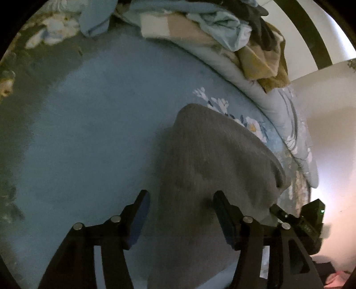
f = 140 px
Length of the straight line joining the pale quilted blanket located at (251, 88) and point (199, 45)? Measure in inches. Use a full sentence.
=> As the crow flies, the pale quilted blanket located at (251, 88) to point (199, 45) is 6.7 in.
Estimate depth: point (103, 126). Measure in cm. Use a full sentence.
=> Along the camera's viewing axis, point (103, 126) is 13.4 cm out.
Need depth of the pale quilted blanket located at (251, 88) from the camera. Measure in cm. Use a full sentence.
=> From the lens, the pale quilted blanket located at (251, 88) is about 28.1 cm away.
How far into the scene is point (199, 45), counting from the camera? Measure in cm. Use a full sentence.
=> Point (199, 45) lies at roughly 20.2 cm from the camera.
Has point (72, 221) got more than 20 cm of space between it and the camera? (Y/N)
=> N
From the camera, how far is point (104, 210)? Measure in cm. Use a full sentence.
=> Measured from the camera, point (104, 210) is 11.9 cm away.
